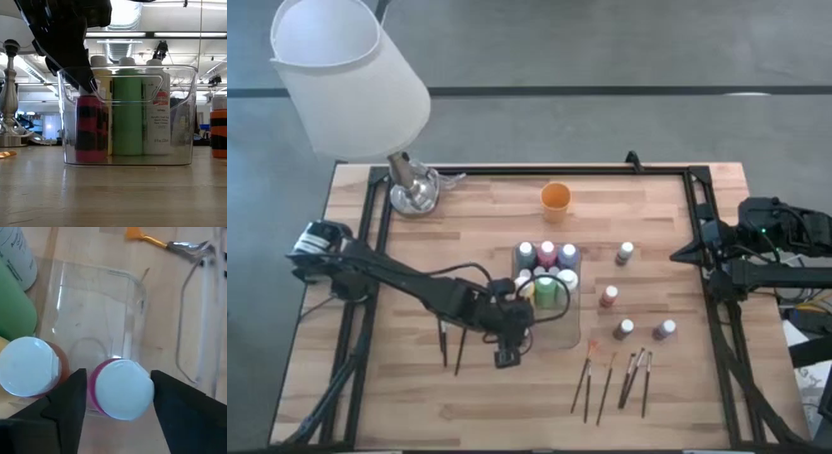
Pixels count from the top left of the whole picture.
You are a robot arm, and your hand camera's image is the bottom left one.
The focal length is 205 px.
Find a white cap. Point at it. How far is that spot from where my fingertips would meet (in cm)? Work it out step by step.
Where the fingertips would meet: at (119, 378), depth ≈ 11.0 cm
White cap: at (121, 387), depth ≈ 9.3 cm
Forward = object depth - fingertip depth = 9.3 - 11.0 = -1.7 cm
Right of the fingertips ≈ -0.1 cm
Down from the fingertips ≈ 0.1 cm
Distance = √(forward² + right² + down²) = √((-1.7)² + (-0.1)² + 0.1²) = 1.7 cm
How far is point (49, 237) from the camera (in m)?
0.220
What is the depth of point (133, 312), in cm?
20.9
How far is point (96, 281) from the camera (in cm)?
21.3
